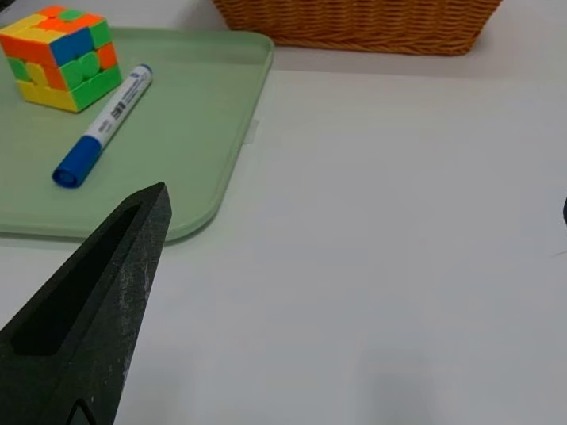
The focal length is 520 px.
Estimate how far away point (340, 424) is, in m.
0.21
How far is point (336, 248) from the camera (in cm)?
28.8
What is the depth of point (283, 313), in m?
0.26
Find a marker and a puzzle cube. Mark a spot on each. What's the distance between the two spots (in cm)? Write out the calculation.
Marker: pixel (72, 171), depth ≈ 31.4 cm
Puzzle cube: pixel (58, 42), depth ≈ 35.5 cm
Offset in the image plane ≈ 9.9 cm
Depth offset = 35.5 - 31.4 = 4.1 cm
Distance = sqrt(offset in the image plane^2 + depth offset^2) = sqrt(9.9^2 + 4.1^2) = 10.7 cm
